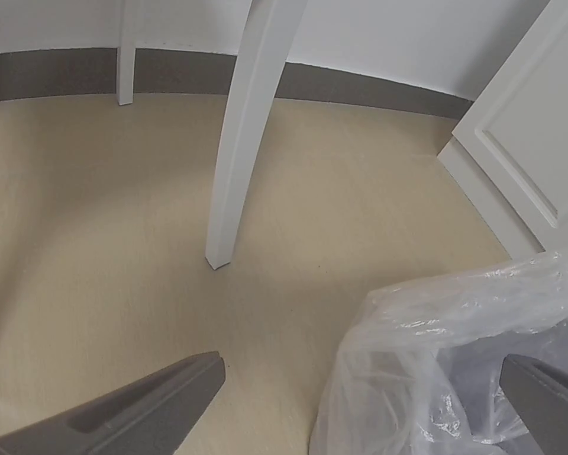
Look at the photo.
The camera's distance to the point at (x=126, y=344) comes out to 0.324 metres.
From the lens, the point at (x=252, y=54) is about 0.190 metres away.
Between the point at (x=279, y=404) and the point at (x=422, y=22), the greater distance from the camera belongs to the point at (x=422, y=22).
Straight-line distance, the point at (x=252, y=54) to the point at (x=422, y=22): 0.663 metres.
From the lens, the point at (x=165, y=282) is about 0.378 metres away.
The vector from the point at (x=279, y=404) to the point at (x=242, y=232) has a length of 0.234 metres.
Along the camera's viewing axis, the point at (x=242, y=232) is 0.450 metres out.
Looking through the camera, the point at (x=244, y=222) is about 0.462 metres away.
